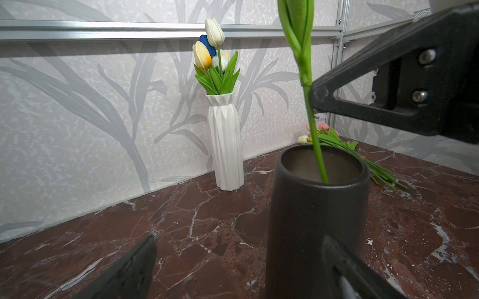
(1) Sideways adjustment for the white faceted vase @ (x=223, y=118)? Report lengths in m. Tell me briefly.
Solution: Approximately 0.030 m to the left.
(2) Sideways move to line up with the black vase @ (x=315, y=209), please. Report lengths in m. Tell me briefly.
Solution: 0.054 m to the right or so.
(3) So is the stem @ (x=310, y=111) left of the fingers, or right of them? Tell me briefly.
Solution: Right, no doubt.
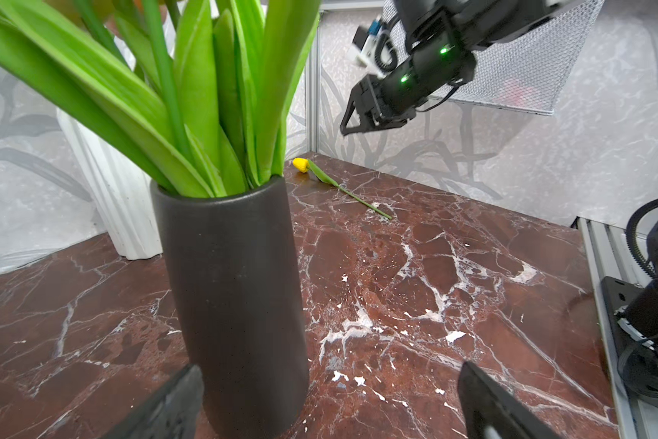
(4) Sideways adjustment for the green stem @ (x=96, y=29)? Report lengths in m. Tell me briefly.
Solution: Approximately 0.080 m to the left.
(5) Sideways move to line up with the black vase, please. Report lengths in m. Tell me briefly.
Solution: 0.049 m to the left or so.
